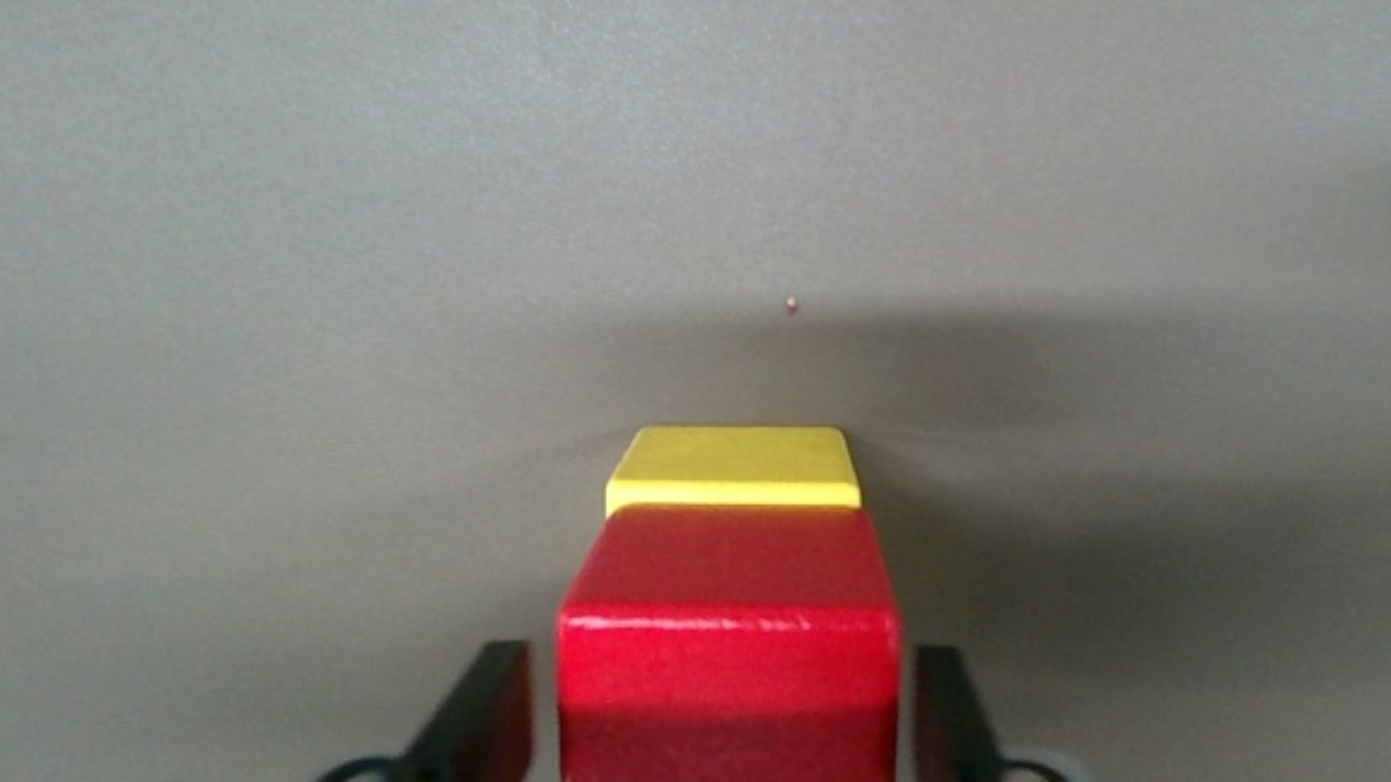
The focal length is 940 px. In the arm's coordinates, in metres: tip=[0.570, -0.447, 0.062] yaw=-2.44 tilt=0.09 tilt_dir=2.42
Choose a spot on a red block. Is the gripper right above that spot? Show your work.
Red block: at (728, 635)
Going straight down, the gripper lands at: (721, 687)
Gap right in the picture: about 0.003 m
Gap up in the picture: about 0.024 m
Picture right, in the arm's axes = (cos(yaw), sin(yaw)) = (cos(-2.44), sin(-2.44)) = (-0.764, -0.645)
Picture up, in the arm's axes = (-sin(yaw), cos(yaw)) = (0.645, -0.764)
Move = gap right * picture right + gap up * picture up = 0.003 * (-0.764, -0.645) + 0.024 * (0.645, -0.764) = (0.013, -0.020) m
Target = tip + move = (0.570, -0.447) + (0.013, -0.020) = (0.583, -0.467) m
Distance to move = sqrt(0.013^2 + (-0.020)^2) = 0.024 m
Lined up (within 0.02 m)? 0.024 >= 0.02, so no
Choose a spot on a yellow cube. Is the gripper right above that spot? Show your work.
Yellow cube: at (672, 467)
Going straight down, the gripper lands at: (721, 687)
Gap right in the picture: about -0.010 m
Gap up in the picture: about 0.031 m
Picture right, in the arm's axes = (cos(yaw), sin(yaw)) = (cos(-2.44), sin(-2.44)) = (-0.764, -0.645)
Picture up, in the arm's axes = (-sin(yaw), cos(yaw)) = (0.645, -0.764)
Move = gap right * picture right + gap up * picture up = -0.010 * (-0.764, -0.645) + 0.031 * (0.645, -0.764) = (0.028, -0.017) m
Target = tip + move = (0.570, -0.447) + (0.028, -0.017) = (0.598, -0.464) m
Distance to move = sqrt(0.028^2 + (-0.017)^2) = 0.033 m
Lined up (within 0.02 m)? 0.033 >= 0.02, so no
